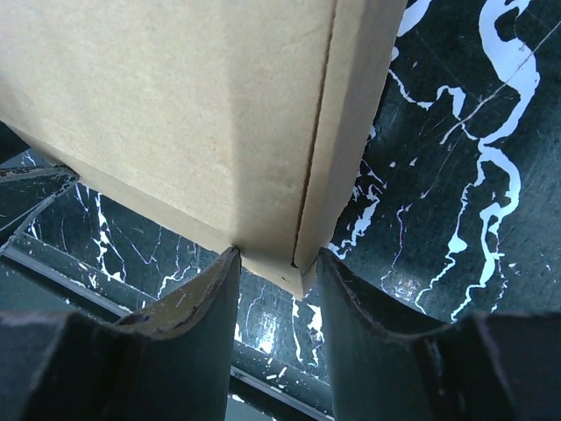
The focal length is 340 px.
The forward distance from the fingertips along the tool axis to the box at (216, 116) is 1.7 cm.
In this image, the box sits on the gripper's left.
